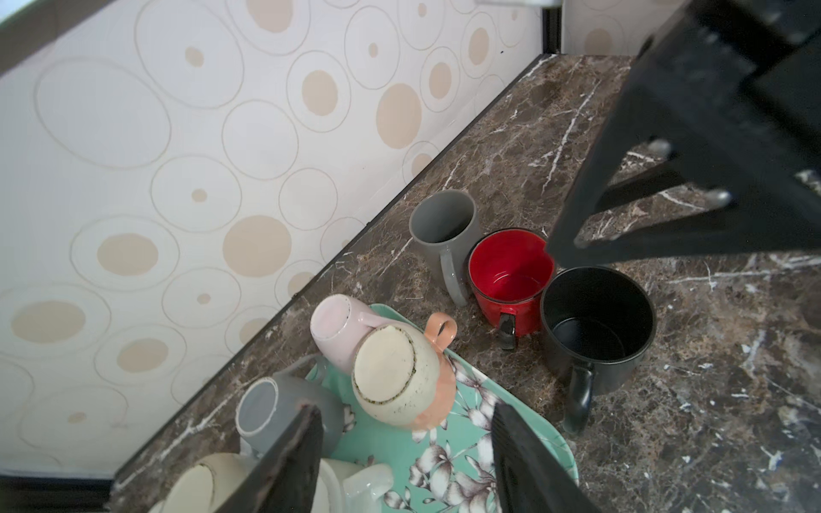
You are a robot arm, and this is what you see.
Hey, is the red mug at (x=511, y=268) within 22 centimetres of your fingertips right now?
no

What's the sideways correction so the jaws line up with the grey mug at (x=446, y=228) in centimetres? Leave out the unit. Use signs: + is right.
5.6

How deep is the close peach mug at (x=403, y=380) relative to the fingertips, in the gripper's pointing direction in centimetres? Leave out the unit.
12.1

How far away is the black mug at (x=597, y=307) from the hand's fingertips in centimetres? Leave out the unit.
27.4

How far forward of the tool tip is the grey mug at (x=446, y=228), along the tool axis in centimetres? Leave out the unit.
29.5

